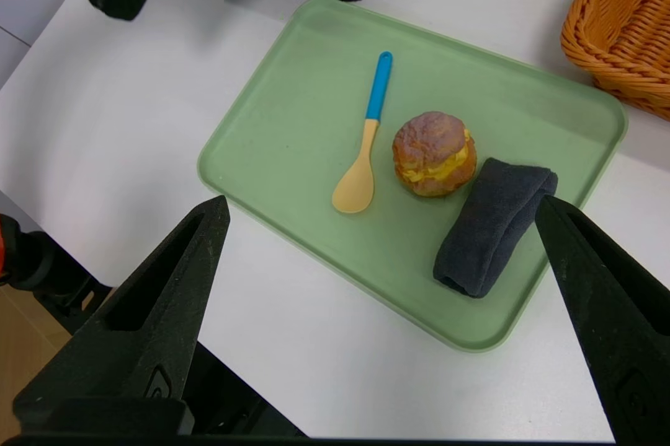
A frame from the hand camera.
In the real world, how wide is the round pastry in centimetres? 7.3 cm
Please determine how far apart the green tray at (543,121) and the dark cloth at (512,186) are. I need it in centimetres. 10.0 cm
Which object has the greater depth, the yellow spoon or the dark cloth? The yellow spoon
